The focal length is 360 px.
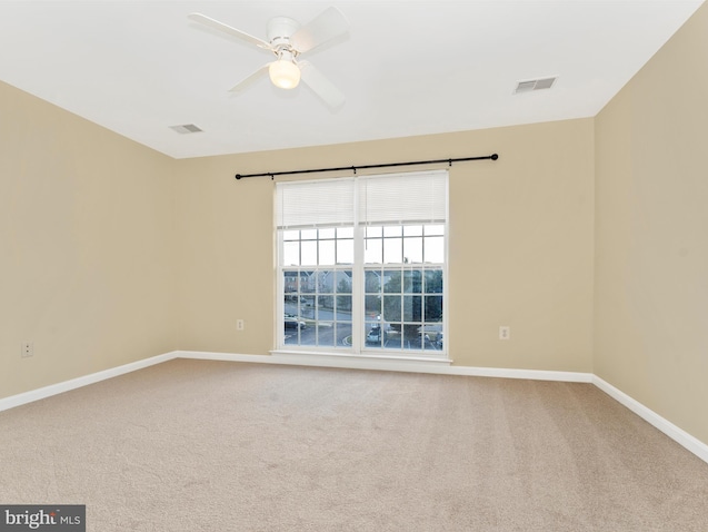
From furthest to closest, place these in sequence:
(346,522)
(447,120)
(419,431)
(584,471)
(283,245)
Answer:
(283,245)
(447,120)
(419,431)
(584,471)
(346,522)

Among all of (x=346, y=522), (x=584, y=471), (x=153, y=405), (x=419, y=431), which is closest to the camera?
(x=346, y=522)

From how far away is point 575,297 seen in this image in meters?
3.69

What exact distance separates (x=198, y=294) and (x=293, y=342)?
1.43 meters

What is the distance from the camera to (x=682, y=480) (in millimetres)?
1912

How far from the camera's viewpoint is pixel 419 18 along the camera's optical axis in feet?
7.29

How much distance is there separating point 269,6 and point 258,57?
0.53 meters

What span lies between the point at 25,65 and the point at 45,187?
3.31ft

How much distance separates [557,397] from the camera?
3.18 meters

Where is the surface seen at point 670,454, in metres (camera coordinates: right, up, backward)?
(1.90, -1.13, -2.17)

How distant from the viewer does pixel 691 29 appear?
2221 mm

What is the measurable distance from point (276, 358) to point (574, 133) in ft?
13.5

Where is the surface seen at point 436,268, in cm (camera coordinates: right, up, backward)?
(93, -3, -412)

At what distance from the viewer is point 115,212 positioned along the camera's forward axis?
3.98m

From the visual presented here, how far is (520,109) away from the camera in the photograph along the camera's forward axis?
11.4 feet

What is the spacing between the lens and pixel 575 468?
203 centimetres

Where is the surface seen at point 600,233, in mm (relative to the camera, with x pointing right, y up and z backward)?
(2376, 316, -3494)

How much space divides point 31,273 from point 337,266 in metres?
2.89

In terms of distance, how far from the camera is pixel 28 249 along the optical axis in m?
3.12

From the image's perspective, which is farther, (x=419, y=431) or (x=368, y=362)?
(x=368, y=362)

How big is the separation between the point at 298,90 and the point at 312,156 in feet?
4.42

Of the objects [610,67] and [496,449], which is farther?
[610,67]

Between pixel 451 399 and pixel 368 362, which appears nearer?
pixel 451 399
